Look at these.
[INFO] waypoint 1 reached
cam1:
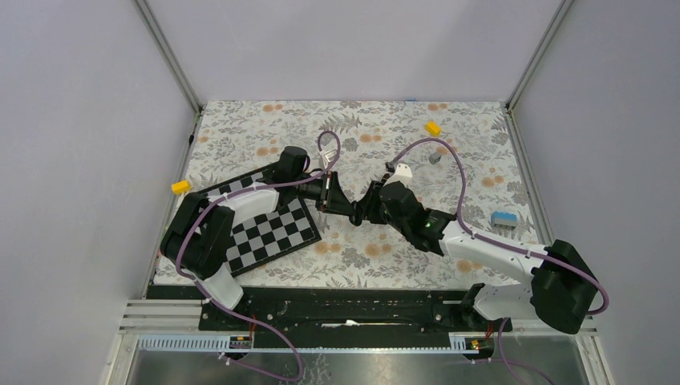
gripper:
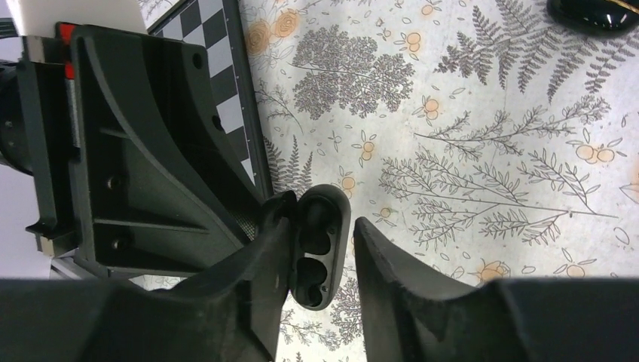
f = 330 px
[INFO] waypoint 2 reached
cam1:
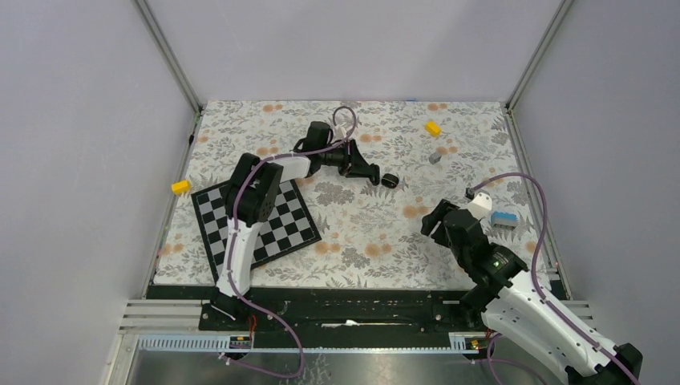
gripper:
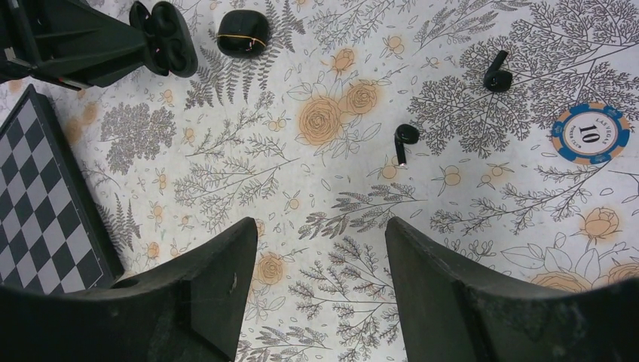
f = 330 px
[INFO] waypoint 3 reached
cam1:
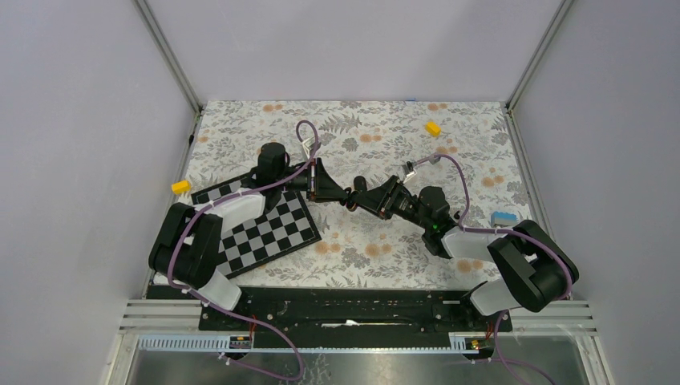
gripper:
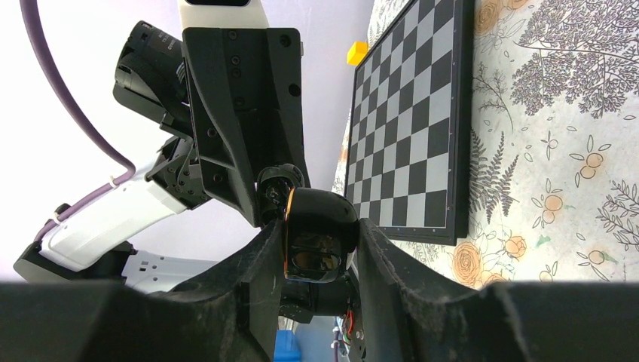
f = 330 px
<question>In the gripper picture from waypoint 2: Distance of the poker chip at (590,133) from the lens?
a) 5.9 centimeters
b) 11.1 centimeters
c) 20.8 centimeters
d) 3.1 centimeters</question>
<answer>c)</answer>
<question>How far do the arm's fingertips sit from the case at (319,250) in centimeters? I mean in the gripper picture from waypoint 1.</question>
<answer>1.3 centimeters</answer>
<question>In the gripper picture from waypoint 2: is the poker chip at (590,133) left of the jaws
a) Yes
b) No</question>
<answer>b)</answer>
